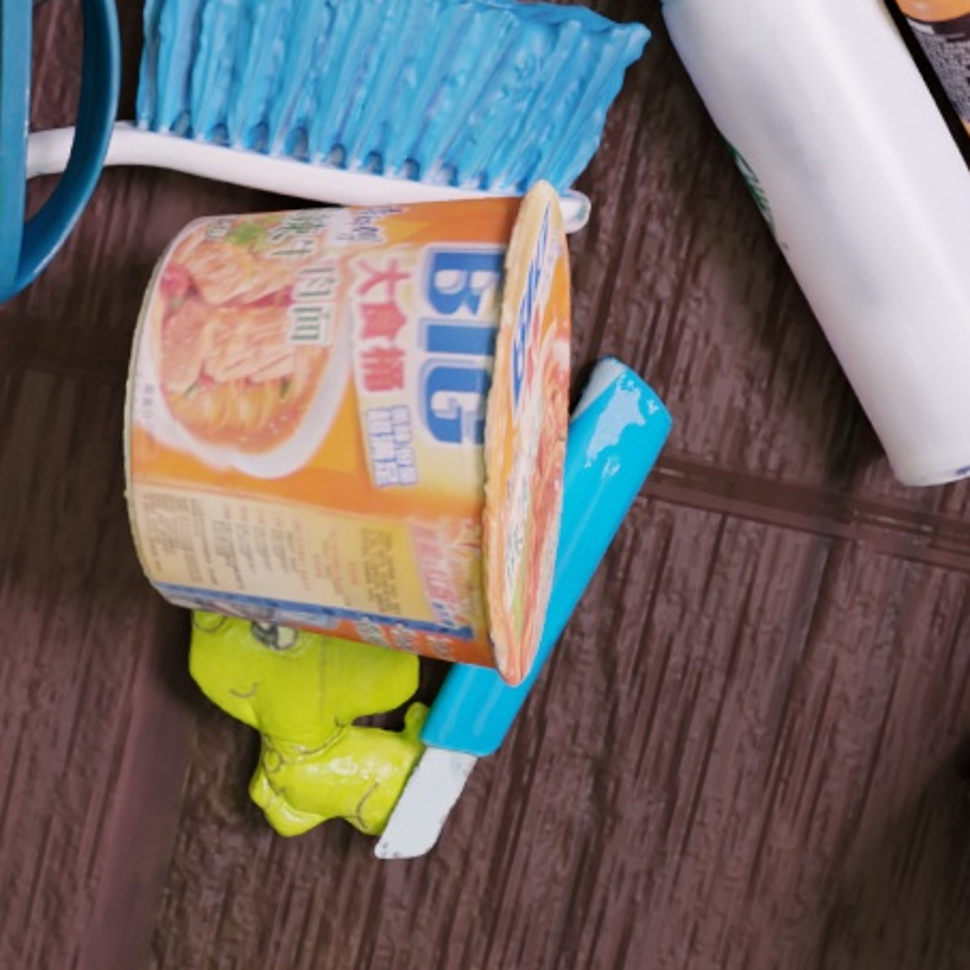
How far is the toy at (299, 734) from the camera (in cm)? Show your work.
Endpoints: (189, 675), (420, 675)
Actual size ≈ 7.9 cm
Size in pixels = 420 − 189 = 231 px
Focal length ≈ 1960 px
Depth = focal length × actual size ÷ size in pixels = 1960 × 7.9 ÷ 231 = 67.0 cm
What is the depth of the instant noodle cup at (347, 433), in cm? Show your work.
Endpoints: (498, 198), (501, 678)
Actual size ≈ 14.6 cm
Size in pixels = √((501 − 498)² + (678 − 198)²) = 480 px
Depth = focal length × actual size ÷ size in pixels = 1960 × 14.6 ÷ 480 = 59.6 cm
